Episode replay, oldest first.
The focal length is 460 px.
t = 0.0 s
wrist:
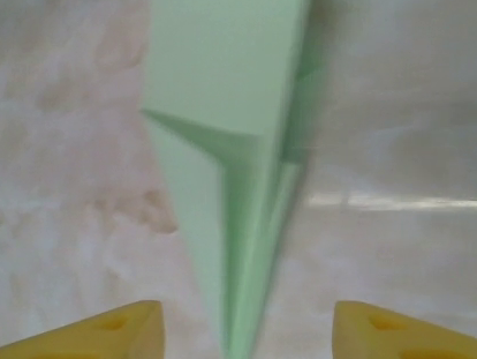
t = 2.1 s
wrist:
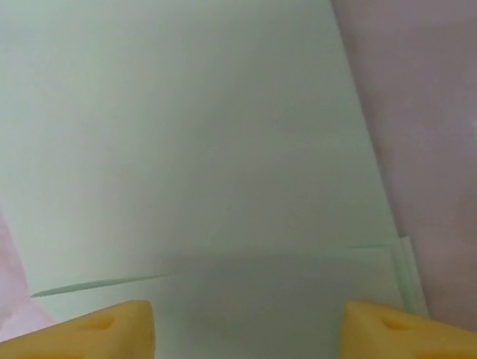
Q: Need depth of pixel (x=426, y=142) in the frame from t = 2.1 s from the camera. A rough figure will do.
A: ~3 inches
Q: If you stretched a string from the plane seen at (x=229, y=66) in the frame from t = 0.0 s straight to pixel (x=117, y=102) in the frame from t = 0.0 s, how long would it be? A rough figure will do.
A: ~3 inches
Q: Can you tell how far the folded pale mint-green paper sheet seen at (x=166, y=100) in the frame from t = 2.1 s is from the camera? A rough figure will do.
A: ~4 inches
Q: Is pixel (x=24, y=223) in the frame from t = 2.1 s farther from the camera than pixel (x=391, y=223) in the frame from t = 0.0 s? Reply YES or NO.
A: NO
